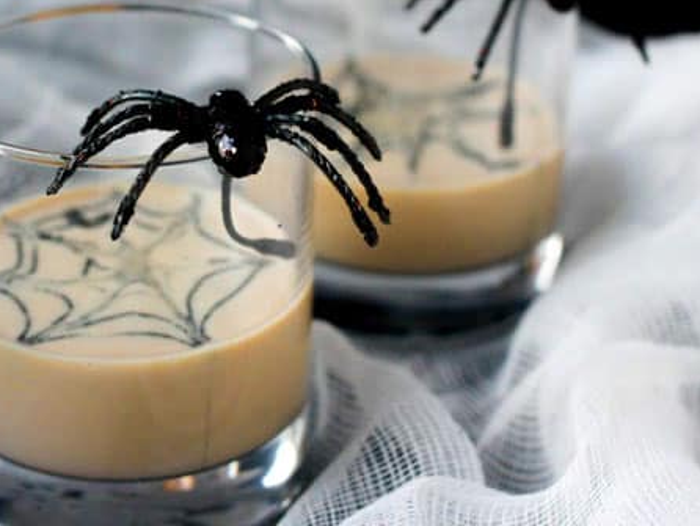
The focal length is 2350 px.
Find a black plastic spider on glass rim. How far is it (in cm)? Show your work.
Location: (234, 145)
Edge pixels: (83, 132), (379, 154)
Size in the image = sqrt((379 - 83)^2 + (154 - 132)^2) = 297 px
Actual size ≈ 6.0 cm
Distance from the camera = focal length * actual size / size in the image = 2350 * 6.0 / 297 = 47.5 cm
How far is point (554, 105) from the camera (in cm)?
61.3
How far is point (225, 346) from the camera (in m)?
0.493
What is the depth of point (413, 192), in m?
0.582
